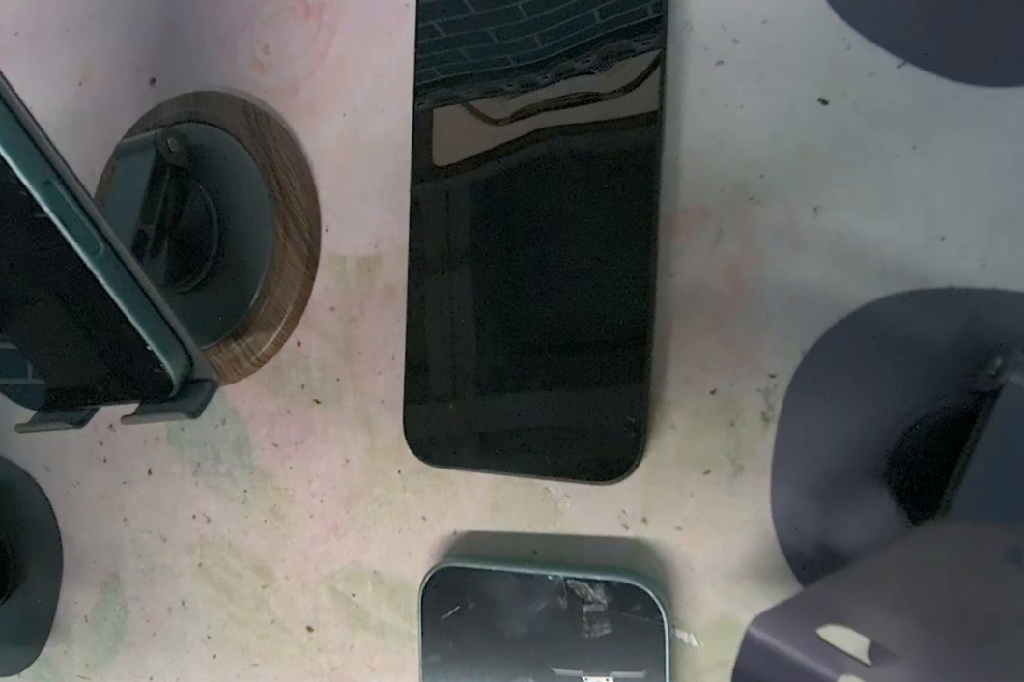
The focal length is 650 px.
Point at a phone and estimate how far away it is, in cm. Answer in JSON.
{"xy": [539, 20], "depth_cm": 18.1}
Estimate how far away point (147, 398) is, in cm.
18.1
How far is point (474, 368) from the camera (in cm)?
18.9
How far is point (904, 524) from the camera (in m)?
0.16
